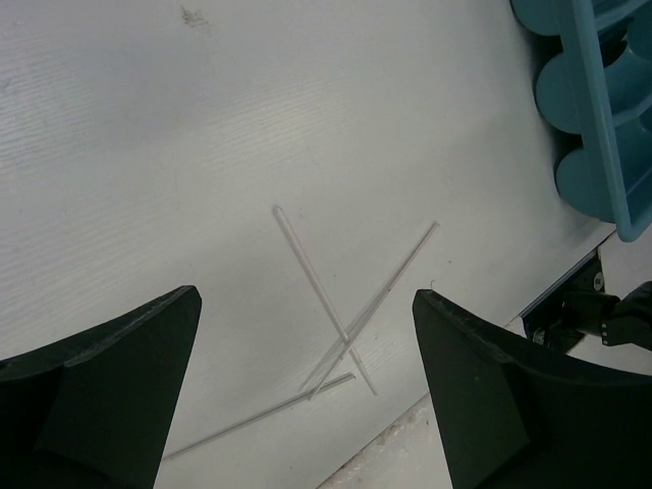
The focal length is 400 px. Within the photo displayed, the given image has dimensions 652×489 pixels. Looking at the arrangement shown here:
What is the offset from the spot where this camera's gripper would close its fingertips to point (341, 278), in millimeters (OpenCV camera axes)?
(25, 11, 242)

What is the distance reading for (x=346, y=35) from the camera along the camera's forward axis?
364mm

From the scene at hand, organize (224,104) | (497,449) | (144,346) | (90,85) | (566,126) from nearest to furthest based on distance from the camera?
(497,449) < (144,346) < (90,85) < (224,104) < (566,126)

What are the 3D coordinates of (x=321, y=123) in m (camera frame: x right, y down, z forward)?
(-0.001, -0.115, 0.362)

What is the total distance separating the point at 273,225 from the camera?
0.350 m

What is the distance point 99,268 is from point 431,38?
384mm

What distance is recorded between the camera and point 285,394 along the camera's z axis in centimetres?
37.4

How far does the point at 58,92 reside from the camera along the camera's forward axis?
26.2 centimetres

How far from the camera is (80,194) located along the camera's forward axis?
27.5cm

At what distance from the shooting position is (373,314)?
415 mm

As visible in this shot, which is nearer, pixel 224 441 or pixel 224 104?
pixel 224 104

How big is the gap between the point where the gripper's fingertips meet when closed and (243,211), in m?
0.201

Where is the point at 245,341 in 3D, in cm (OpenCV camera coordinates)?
(-6.8, 8.0, 34.8)

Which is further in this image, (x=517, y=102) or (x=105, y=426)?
(x=517, y=102)

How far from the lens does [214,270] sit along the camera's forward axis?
12.90 inches

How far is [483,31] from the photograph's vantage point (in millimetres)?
449

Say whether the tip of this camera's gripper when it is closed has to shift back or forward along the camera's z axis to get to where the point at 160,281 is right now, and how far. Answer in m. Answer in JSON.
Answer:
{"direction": "forward", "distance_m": 0.158}

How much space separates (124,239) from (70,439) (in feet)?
0.795

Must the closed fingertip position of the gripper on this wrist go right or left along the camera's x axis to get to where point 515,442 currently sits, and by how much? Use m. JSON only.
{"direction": "right", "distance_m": 0.042}

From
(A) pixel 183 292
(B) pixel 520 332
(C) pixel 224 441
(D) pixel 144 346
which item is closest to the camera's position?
(D) pixel 144 346

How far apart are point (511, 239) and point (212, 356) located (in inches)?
15.65

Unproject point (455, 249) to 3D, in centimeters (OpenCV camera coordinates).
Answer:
(15.6, -0.2, 46.6)

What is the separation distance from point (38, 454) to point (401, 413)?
435mm

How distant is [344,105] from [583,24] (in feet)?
0.850

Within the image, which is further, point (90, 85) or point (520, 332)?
point (520, 332)

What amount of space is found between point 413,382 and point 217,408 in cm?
22.6

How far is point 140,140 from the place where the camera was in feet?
0.951
